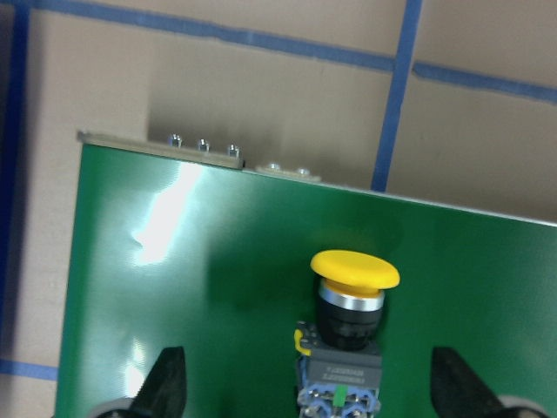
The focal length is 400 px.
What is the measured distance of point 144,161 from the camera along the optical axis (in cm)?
19.4

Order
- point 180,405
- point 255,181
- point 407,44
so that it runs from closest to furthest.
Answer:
point 180,405, point 255,181, point 407,44

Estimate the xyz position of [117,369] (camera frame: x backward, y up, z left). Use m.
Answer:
(-0.207, -0.082, 0.084)

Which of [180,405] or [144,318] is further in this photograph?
[144,318]

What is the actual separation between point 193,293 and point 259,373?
0.177 ft

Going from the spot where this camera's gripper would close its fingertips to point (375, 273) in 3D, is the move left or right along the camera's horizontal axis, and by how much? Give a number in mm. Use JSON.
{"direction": "right", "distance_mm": 33}

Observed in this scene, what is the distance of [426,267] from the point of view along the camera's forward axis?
0.20m

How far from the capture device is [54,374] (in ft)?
0.90

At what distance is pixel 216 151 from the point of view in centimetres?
26.3

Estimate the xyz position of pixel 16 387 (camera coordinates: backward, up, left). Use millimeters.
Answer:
(-276, -121, 182)

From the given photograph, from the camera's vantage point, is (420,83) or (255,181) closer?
(255,181)

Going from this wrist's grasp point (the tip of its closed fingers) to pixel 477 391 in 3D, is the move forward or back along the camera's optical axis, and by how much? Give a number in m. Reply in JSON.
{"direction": "back", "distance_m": 0.046}

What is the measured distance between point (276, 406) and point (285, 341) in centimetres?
3.5

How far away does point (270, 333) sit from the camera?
0.21 meters

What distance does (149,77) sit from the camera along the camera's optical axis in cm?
25.7

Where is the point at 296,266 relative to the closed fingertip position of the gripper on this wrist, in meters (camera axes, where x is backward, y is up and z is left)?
(-0.043, 0.030, 0.005)

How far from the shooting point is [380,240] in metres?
0.20

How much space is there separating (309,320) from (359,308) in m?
0.03

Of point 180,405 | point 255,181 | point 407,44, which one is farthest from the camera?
point 407,44

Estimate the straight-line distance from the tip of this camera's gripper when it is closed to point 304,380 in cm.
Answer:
4.1

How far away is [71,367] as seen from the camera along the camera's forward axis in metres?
0.21

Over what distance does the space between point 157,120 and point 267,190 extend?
107mm

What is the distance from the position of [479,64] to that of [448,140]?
52mm

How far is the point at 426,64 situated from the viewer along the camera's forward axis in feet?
0.85

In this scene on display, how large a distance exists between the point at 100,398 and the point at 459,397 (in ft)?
0.58

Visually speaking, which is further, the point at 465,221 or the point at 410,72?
the point at 410,72

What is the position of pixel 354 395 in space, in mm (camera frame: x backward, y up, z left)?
(-193, -89, -35)
